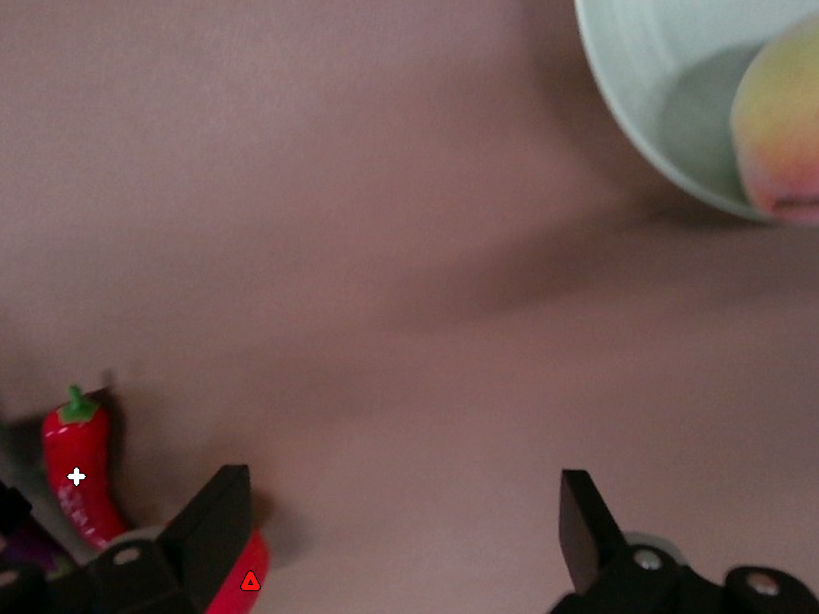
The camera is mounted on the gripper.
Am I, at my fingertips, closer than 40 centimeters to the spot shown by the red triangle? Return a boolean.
True
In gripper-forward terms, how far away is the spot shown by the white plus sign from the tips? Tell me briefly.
Looks like 16.1 centimeters.
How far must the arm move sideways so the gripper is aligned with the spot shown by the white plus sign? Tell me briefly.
About 21.8 centimeters left, I think.
